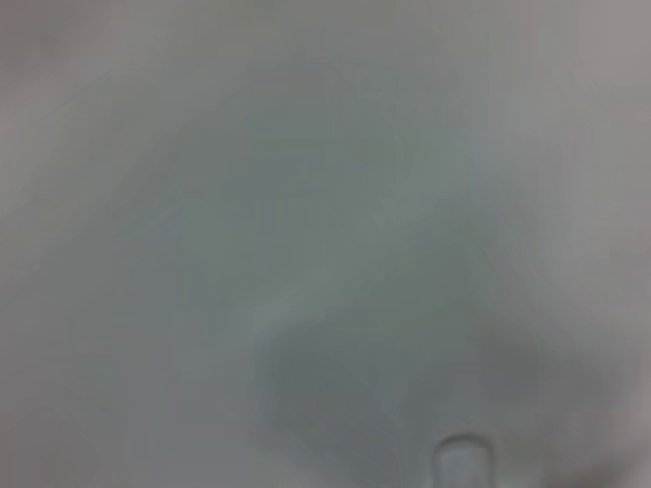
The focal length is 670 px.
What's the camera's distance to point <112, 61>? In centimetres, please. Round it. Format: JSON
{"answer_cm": 23}

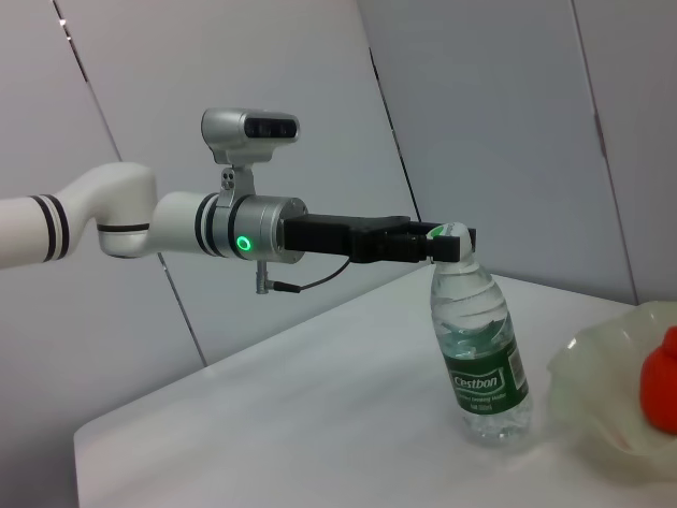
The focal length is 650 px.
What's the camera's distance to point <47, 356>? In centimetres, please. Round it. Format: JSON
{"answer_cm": 85}

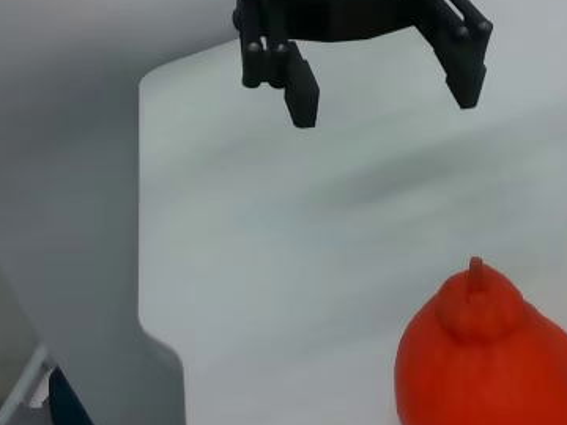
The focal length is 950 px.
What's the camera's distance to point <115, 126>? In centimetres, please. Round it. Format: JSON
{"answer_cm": 92}

